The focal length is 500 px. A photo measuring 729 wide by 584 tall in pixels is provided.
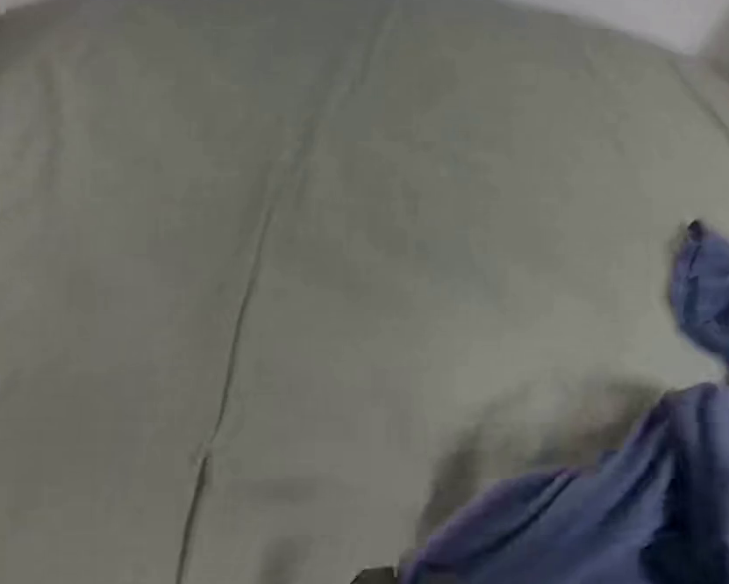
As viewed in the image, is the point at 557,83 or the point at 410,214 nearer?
the point at 410,214

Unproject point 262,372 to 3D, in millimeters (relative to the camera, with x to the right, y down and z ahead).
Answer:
(-48, 37, 228)

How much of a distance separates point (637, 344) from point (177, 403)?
0.252 metres

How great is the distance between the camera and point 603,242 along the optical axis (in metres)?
0.325

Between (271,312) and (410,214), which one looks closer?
(271,312)

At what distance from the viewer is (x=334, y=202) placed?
0.318 metres

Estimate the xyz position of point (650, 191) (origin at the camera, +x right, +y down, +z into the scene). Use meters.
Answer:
(0.248, -0.097, 0.389)

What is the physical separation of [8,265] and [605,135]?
0.511m

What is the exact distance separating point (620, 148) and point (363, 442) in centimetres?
39.3

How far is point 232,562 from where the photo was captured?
0.550 ft

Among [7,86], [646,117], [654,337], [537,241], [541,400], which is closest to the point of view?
[541,400]

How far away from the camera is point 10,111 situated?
397mm

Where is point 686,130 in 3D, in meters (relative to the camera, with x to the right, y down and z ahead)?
(0.385, -0.212, 0.512)

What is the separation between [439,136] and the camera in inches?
15.39

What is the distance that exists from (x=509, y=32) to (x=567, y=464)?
2.068ft

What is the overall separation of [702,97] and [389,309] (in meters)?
0.711

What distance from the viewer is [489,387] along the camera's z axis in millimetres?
234

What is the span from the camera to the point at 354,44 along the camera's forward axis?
0.518 metres

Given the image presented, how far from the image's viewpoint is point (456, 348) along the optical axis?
248 mm

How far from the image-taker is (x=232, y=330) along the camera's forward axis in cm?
24.2

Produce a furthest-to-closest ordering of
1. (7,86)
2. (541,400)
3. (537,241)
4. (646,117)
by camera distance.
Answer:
(646,117) > (7,86) > (537,241) > (541,400)

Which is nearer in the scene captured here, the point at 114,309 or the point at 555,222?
the point at 114,309

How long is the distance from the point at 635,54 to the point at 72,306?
87.1 centimetres
